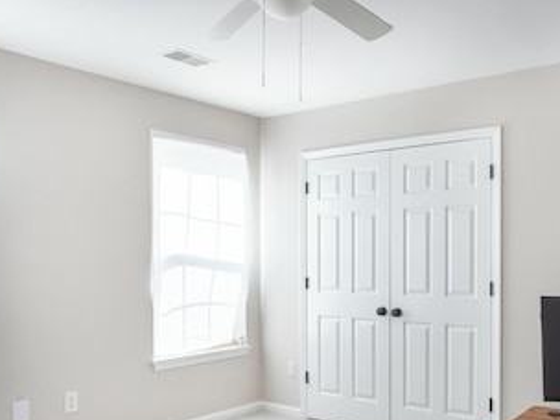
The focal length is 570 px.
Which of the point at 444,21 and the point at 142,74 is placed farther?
the point at 142,74

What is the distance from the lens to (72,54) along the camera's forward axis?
384cm

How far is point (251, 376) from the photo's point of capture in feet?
16.1

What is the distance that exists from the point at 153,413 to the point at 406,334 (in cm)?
194

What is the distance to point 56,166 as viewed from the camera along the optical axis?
3972mm

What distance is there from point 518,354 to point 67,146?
3.24 metres

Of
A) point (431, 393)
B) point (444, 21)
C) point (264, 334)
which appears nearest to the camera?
point (444, 21)

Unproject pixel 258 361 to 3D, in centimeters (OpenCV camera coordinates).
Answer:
(-17, 134, 498)

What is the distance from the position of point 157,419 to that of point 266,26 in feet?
9.37

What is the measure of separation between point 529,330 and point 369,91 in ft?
6.84

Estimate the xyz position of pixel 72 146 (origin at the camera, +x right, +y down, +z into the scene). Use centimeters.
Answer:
(-129, -38, 406)

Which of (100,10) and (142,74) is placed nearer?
(100,10)

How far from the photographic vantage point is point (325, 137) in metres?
4.70

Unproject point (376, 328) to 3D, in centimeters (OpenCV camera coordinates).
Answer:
(75, 92, 423)

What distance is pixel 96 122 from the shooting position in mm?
4191

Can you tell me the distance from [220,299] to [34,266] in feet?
4.62

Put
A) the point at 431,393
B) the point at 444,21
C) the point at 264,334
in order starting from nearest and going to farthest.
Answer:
the point at 444,21, the point at 431,393, the point at 264,334

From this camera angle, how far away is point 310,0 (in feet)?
7.39

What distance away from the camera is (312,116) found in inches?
189

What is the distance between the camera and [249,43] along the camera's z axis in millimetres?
3477

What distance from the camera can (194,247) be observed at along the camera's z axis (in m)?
4.61

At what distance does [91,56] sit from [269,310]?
2353 mm

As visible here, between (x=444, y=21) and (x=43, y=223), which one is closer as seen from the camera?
(x=444, y=21)
